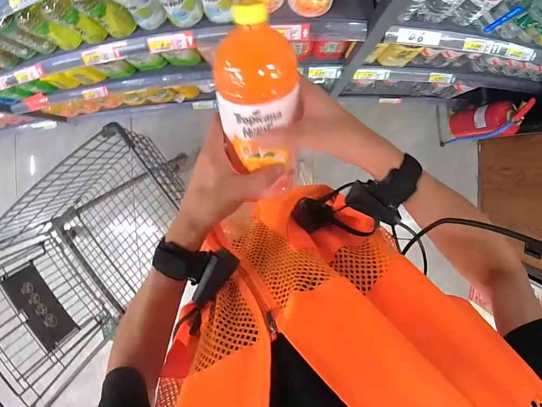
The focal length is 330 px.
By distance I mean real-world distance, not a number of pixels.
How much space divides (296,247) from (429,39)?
0.516m

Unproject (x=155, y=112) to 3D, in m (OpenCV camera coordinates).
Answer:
(-0.487, -0.375, 1.291)

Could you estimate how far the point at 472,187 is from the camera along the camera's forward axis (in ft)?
4.650

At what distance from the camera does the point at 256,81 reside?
11.82 inches

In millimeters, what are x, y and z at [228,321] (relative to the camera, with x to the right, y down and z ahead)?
(-42, 117, 313)

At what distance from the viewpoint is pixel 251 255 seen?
1.384ft

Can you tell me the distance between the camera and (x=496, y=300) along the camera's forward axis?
0.279 m

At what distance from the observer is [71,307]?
84.9 centimetres

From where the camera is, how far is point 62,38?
19.63 inches

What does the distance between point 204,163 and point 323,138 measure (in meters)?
0.130

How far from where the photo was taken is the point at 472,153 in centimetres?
132.6

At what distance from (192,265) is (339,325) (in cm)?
18.2

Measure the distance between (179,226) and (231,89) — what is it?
154mm

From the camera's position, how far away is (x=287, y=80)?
1.004 ft

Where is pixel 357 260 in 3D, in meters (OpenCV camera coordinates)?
(0.094, 0.063, 0.351)

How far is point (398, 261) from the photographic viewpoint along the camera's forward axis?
325mm

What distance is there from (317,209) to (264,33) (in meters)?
0.227
